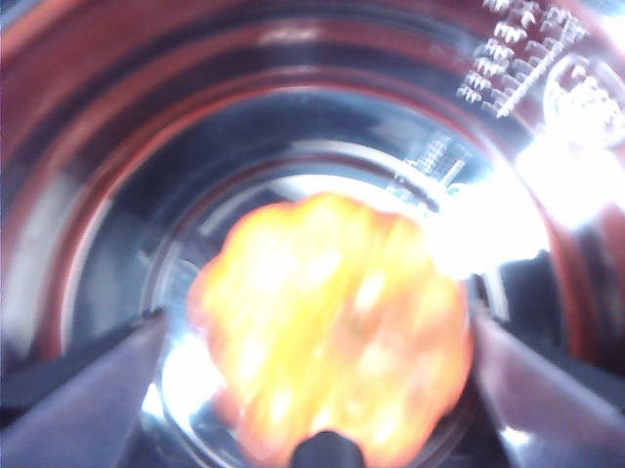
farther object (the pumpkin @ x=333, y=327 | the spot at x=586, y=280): the spot at x=586, y=280
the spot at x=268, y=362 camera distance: 103 millimeters
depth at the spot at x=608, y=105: 127 millimeters
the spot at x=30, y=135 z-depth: 137 millimeters
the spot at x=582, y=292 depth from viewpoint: 152 millimeters
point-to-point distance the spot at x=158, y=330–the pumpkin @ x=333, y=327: 48 millimeters
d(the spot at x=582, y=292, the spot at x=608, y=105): 63 millimeters
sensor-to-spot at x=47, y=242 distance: 154 millimeters
